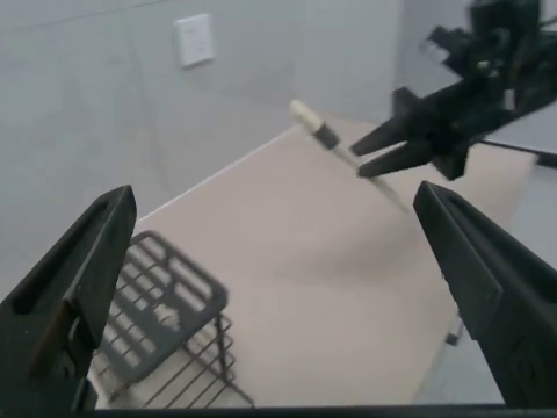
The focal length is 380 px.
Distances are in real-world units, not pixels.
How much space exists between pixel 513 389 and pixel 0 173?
2.251 feet

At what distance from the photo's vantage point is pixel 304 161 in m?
0.981

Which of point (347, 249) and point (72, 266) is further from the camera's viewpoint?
point (347, 249)

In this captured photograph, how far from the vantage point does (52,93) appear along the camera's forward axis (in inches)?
23.28

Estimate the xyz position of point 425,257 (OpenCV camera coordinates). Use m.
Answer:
(0.250, 0.083, 0.668)

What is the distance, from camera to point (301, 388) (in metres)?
0.473

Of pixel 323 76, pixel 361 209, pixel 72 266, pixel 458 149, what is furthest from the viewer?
pixel 323 76

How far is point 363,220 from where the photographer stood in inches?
30.07

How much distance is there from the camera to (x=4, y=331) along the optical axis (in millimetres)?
69

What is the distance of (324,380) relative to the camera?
0.481 m

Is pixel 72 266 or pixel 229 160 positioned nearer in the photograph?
pixel 72 266

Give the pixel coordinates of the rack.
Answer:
(164, 303)

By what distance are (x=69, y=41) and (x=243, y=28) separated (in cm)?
42.9

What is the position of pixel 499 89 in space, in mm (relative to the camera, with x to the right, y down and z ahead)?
(227, -123, 408)

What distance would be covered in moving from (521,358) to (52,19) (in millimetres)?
702

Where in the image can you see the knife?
(326, 131)

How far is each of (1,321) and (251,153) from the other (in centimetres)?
98.7

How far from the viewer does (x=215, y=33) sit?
2.728 feet

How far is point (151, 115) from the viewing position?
2.488ft
